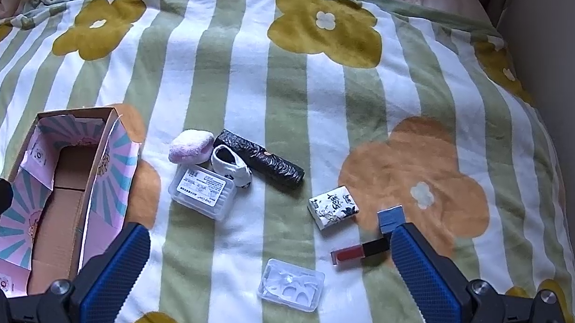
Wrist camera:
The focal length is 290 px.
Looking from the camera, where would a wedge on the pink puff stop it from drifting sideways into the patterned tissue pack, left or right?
right
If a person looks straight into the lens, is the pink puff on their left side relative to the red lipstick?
no
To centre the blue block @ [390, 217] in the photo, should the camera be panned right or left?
right
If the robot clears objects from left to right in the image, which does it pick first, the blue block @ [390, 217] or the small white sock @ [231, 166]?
the small white sock
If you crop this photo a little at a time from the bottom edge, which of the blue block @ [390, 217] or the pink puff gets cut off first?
the blue block
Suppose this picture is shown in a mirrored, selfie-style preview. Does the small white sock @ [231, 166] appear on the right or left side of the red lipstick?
right
